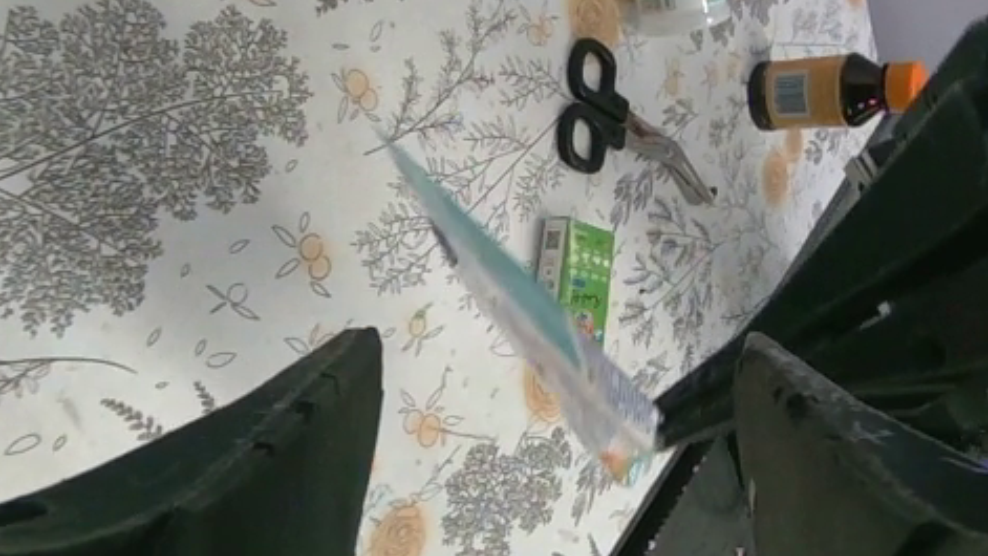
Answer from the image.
Horizontally in the photo, is the path from the amber bottle at (814,93) to the packet at (510,294) to the right or to the left?
A: left
B: right
Answer: A
To get to the amber bottle at (814,93) in this view, which way must the scissors at (615,122) slide, left or right?
A: right
B: left
Answer: A
depth check: moving the packet at (510,294) to the amber bottle at (814,93), does it go closer to the camera or farther from it?
A: farther
B: closer
Answer: A
Is the scissors at (615,122) closer to the camera than the packet at (510,294)? Choose closer if so, farther if not.
A: farther
B: closer
Answer: A
I need the image direction: is the amber bottle at (814,93) up or down from the packet at (510,294) in this shot?
A: up
B: down
Answer: A
To get to the packet at (510,294), does the scissors at (615,122) need to travel up or down in the frame?
A: down
B: up
Answer: A
